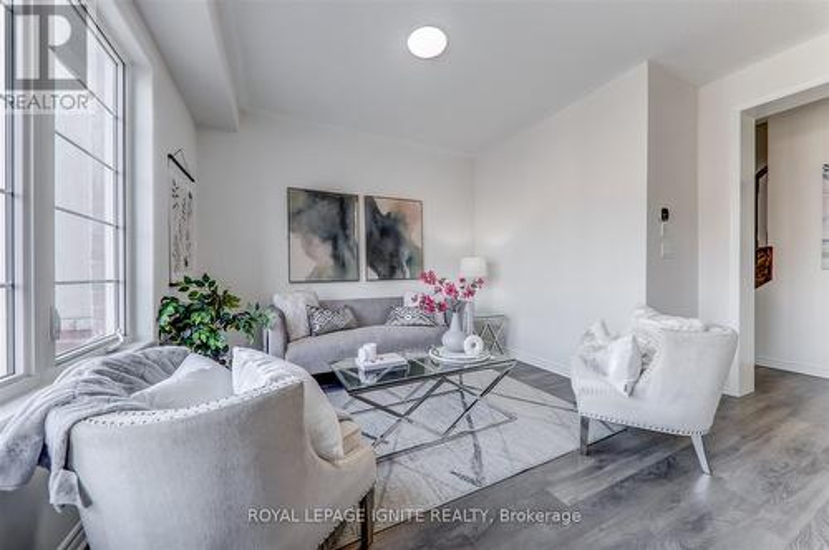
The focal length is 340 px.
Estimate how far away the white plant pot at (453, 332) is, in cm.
245.7
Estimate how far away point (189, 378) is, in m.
1.139
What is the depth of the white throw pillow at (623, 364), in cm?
190.7
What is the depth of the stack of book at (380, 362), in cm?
222.9
